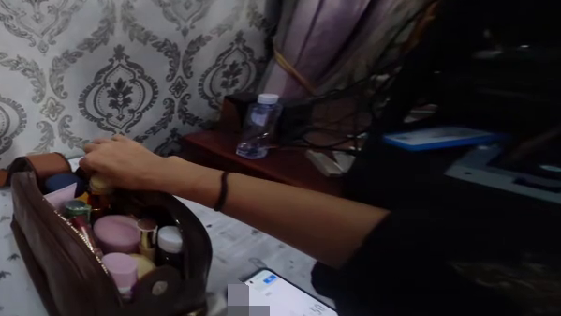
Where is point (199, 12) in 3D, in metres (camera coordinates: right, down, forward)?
(-0.129, -0.433, 0.706)

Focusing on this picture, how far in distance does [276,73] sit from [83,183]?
754 millimetres

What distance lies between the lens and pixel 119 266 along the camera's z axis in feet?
0.849

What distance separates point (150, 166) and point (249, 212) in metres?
0.104

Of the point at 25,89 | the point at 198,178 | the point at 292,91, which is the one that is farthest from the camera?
the point at 292,91

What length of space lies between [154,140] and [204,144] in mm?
130

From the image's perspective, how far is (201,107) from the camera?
2.963 feet

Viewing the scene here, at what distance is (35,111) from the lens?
19.45 inches

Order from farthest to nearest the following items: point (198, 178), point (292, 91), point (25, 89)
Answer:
1. point (292, 91)
2. point (25, 89)
3. point (198, 178)

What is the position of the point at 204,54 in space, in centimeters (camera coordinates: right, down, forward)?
(-13.4, -33.6, 79.1)

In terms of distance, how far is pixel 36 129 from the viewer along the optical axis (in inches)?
20.45

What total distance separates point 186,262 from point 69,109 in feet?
1.563

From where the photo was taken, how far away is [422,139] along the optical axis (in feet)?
2.014

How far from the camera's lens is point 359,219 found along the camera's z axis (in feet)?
0.880

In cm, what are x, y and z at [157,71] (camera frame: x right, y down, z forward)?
(-22.2, -26.7, 70.0)

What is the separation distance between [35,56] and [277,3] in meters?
0.662

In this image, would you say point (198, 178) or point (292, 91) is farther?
point (292, 91)

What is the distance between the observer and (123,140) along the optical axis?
1.194 ft

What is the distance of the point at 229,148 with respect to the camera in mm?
792

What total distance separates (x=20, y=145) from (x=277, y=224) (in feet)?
1.767

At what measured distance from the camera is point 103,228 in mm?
327
